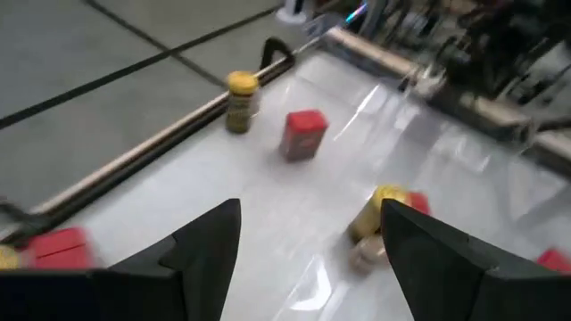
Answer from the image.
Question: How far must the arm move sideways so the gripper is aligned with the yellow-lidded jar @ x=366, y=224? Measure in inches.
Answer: Maybe 3.9 inches to the right.

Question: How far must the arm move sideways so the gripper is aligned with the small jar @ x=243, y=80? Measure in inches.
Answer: Maybe 3.3 inches to the left.

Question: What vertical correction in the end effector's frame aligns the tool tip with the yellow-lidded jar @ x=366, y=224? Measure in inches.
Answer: Move 6.4 inches down.

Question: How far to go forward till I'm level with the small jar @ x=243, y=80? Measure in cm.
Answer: 39.1 centimeters ahead.

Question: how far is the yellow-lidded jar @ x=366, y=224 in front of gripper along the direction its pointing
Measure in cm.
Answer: The yellow-lidded jar @ x=366, y=224 is 25.3 centimeters ahead.

